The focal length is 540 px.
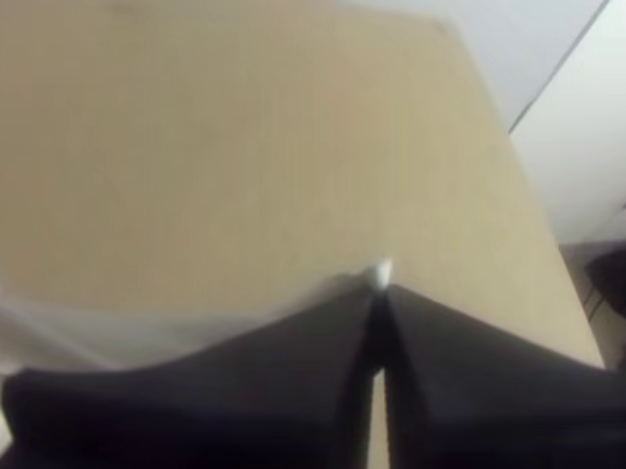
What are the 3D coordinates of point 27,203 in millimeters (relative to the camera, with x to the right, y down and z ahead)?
(-168, -13, 285)

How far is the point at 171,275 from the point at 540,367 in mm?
256

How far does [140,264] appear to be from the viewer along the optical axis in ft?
0.946

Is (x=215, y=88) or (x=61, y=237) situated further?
(x=215, y=88)

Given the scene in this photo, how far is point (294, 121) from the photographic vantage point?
0.368 metres

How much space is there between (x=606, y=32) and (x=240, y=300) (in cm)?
69.9

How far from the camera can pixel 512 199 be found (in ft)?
1.251

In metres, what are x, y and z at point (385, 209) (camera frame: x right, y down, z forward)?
(0.047, -0.016, 0.349)

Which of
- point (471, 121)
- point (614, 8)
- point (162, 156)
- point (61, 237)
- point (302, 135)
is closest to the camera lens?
point (61, 237)

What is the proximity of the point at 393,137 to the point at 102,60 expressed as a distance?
8.65 inches

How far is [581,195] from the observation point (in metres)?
1.125

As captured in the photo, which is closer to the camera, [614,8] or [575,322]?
[575,322]

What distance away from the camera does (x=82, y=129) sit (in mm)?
320

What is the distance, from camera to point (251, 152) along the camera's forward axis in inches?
13.59

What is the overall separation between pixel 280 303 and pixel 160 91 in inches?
6.64

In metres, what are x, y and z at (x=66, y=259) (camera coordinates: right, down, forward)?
(-0.136, 0.017, 0.277)

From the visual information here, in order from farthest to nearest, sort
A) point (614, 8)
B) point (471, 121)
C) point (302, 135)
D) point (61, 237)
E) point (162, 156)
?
point (614, 8) → point (471, 121) → point (302, 135) → point (162, 156) → point (61, 237)

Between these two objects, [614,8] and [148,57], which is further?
[614,8]

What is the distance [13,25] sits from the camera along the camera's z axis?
347 millimetres

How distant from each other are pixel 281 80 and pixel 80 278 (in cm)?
20.5

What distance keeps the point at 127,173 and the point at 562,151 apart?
879mm

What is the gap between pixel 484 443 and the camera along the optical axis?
0.130 feet

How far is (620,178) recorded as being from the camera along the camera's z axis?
1.090 meters
